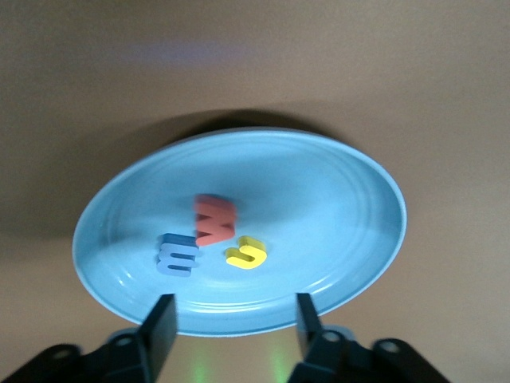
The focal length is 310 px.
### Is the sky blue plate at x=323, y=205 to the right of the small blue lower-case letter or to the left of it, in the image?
Right.

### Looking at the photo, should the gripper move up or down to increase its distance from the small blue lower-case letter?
Down.

